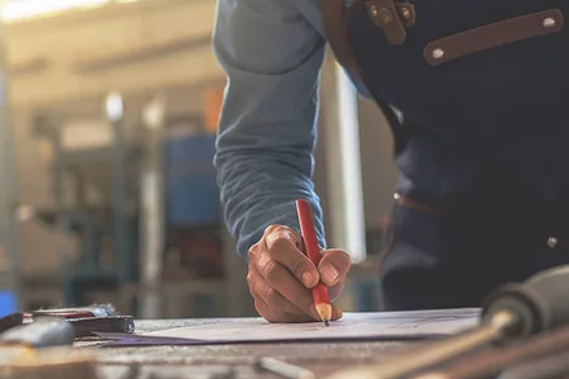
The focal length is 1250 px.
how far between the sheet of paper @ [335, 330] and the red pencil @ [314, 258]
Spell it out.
sixteen centimetres
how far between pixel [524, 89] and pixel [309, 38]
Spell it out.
thirty centimetres
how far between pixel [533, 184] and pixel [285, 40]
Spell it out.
thirty-six centimetres
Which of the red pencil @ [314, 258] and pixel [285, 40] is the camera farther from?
pixel [285, 40]
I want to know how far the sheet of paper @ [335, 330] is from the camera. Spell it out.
one hundred nine centimetres
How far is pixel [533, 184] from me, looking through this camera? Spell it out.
one hundred thirty-four centimetres
